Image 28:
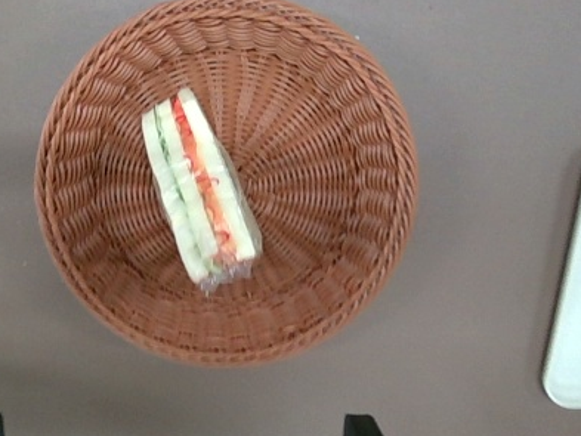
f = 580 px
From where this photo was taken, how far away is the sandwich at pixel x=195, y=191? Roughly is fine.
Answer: About 15 inches
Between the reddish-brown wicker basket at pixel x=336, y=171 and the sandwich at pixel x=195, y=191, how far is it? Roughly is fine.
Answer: About 6 inches
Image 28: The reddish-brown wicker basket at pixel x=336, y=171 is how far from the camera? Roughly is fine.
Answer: About 19 inches
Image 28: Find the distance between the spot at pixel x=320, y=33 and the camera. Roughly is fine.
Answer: About 16 inches
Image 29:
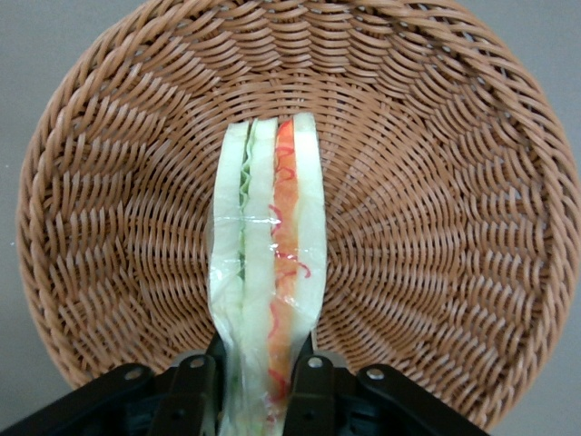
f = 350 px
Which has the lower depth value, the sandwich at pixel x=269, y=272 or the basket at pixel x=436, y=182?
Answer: The sandwich
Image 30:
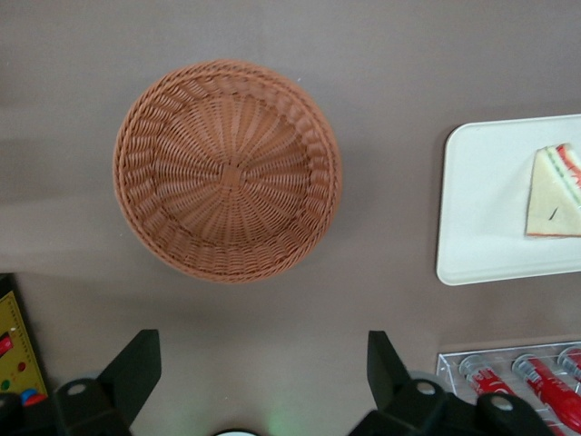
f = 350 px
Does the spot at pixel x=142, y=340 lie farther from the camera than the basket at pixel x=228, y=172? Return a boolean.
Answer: False
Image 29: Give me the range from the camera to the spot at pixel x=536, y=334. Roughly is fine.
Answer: About 7 inches
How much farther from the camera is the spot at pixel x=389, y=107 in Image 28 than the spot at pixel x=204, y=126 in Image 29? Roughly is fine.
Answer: 9 inches
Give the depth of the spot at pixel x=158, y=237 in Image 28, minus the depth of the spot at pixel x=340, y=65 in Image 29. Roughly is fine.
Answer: 11 inches
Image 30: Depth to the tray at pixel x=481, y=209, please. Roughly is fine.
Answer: About 22 inches
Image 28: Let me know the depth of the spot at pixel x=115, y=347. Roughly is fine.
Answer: About 21 inches
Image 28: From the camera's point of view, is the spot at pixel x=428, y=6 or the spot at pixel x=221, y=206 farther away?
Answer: The spot at pixel x=428, y=6
